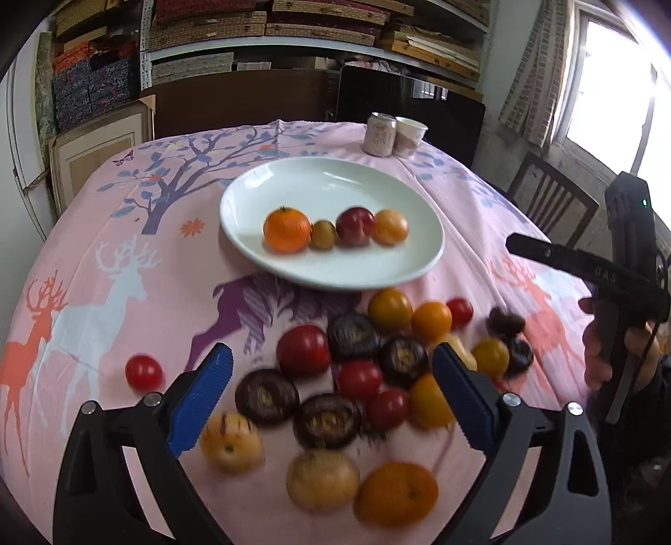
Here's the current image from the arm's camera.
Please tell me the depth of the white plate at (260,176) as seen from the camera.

316 mm

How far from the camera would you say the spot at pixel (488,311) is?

240 mm

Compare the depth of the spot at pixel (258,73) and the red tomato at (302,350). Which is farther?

The spot at pixel (258,73)

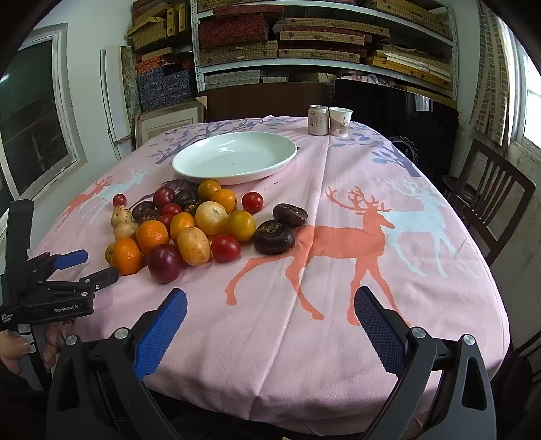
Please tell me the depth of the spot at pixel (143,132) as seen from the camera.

1284 mm

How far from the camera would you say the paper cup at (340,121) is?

520 mm

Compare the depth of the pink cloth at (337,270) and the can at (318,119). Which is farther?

The can

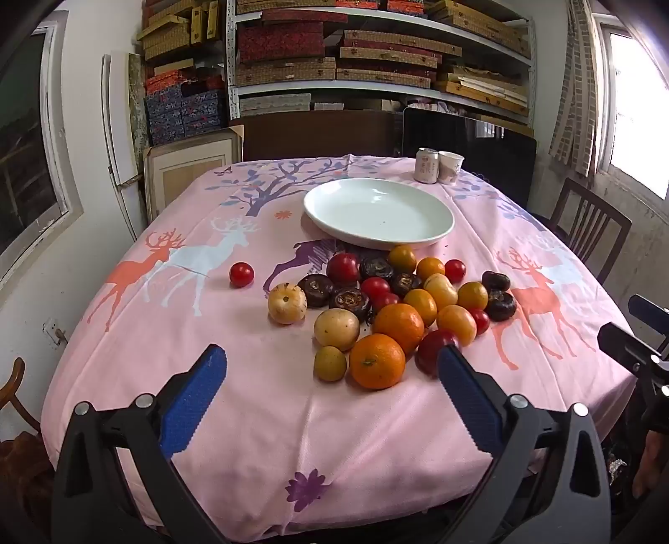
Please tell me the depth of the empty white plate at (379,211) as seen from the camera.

456 mm

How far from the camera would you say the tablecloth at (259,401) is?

186 mm

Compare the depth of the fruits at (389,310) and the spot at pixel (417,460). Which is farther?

The fruits at (389,310)

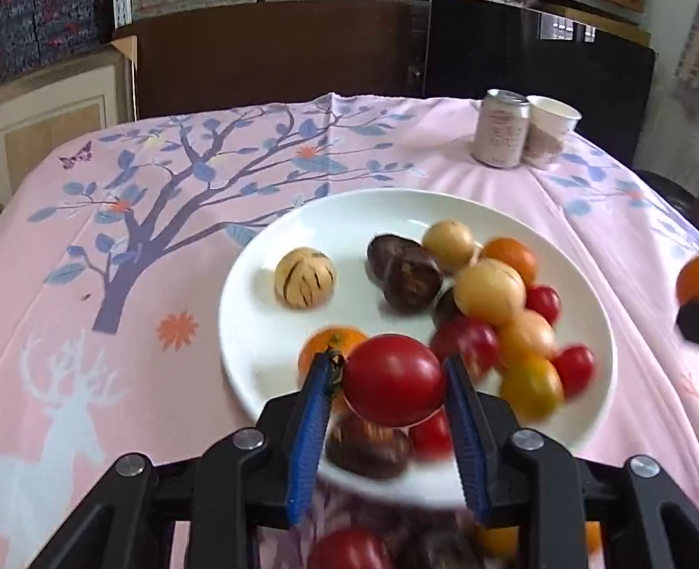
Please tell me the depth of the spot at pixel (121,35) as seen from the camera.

850 mm

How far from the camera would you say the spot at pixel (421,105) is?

589 mm

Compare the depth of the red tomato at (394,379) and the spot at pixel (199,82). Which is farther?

The spot at pixel (199,82)

